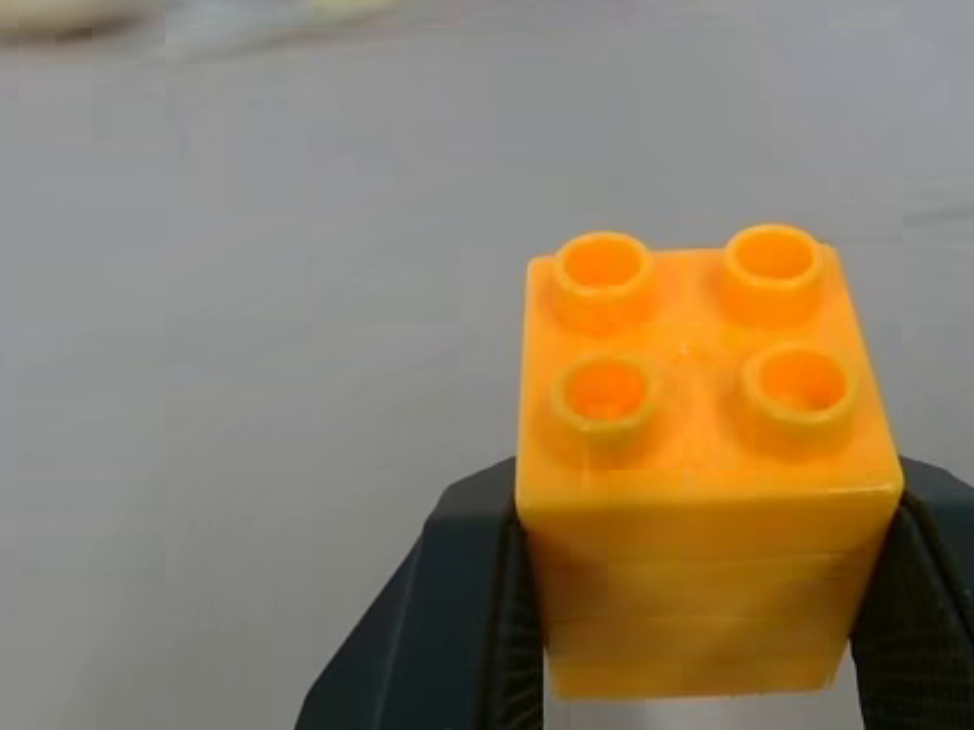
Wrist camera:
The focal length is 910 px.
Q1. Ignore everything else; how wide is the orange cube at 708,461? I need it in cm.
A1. About 3.2cm.

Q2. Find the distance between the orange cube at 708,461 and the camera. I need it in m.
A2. About 0.077m.

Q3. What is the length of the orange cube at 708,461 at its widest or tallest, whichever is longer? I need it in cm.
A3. About 4.6cm.

